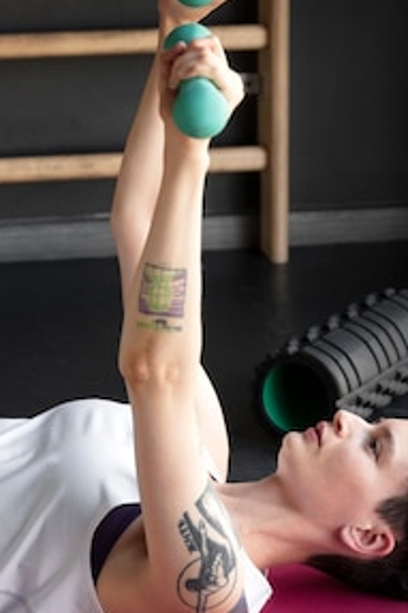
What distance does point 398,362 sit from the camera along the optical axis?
3696 mm

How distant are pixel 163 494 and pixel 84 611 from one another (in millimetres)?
367

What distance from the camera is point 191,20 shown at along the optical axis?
2563 mm

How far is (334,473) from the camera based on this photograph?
8.79ft

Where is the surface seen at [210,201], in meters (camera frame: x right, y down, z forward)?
(0.02, -0.28, 4.92)

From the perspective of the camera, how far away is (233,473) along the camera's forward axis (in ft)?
11.4

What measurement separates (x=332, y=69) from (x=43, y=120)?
780mm

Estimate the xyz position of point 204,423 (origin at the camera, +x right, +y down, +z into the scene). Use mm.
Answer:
(0, 181, 2832)

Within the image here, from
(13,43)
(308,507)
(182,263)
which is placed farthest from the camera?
(13,43)

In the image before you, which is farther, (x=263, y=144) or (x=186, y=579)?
(x=263, y=144)

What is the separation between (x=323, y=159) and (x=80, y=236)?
2.27ft

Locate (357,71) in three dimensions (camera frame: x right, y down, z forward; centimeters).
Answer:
(41, -63, 486)

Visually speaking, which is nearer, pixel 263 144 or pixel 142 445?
pixel 142 445

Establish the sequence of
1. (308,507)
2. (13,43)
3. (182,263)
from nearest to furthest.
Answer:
(182,263) → (308,507) → (13,43)

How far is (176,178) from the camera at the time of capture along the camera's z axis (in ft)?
7.25

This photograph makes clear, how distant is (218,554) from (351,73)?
2601 mm

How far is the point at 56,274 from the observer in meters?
4.68

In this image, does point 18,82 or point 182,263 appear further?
point 18,82

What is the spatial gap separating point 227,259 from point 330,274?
299 millimetres

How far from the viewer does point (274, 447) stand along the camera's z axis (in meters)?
3.60

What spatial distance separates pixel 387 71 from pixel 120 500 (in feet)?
8.29

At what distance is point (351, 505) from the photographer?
2.67 metres

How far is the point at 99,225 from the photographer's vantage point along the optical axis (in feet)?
15.9
